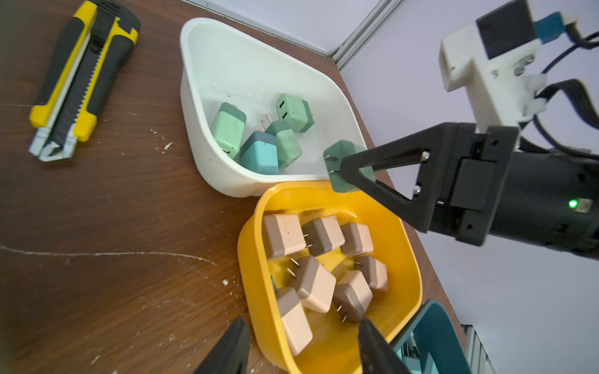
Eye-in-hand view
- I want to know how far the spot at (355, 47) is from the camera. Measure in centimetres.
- approximately 53 cm
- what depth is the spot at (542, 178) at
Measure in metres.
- approximately 0.12 m
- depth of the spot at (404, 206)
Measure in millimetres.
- approximately 147 mm
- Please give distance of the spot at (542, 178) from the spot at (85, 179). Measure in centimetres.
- approximately 31 cm
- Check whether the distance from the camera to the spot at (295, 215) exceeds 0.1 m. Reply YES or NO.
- YES
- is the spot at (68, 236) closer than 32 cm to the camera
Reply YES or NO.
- YES
